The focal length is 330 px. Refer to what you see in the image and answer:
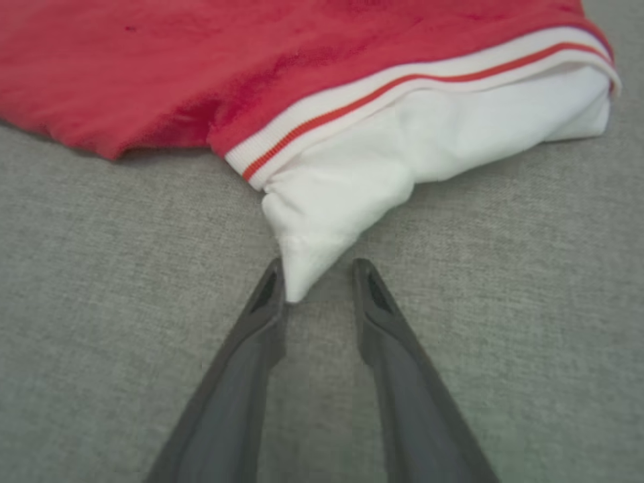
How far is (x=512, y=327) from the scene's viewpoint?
0.298ft

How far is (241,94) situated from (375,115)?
0.046 metres

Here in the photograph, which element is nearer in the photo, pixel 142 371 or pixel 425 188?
pixel 142 371

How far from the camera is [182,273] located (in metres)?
0.103

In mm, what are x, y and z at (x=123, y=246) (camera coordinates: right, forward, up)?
(-67, 109, -2)

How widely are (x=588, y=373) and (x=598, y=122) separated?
0.292 ft

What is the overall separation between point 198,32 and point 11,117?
9.1 centimetres

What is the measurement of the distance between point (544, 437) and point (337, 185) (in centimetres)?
8.0

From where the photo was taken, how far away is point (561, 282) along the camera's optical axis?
9.6 centimetres

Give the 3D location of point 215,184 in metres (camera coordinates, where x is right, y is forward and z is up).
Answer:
(-0.039, 0.119, 0.021)

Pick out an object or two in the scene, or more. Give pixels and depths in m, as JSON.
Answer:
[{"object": "white sleeve", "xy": [416, 154], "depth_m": 0.096}]

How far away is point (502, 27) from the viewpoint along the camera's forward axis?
0.374ft

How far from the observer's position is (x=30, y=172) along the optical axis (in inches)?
5.13

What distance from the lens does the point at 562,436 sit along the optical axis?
7.8cm

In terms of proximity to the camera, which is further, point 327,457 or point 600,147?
point 600,147

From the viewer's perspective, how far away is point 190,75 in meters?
0.124

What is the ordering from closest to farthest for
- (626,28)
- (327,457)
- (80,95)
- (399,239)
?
(327,457) < (399,239) < (80,95) < (626,28)

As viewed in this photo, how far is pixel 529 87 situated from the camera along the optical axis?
4.22 inches
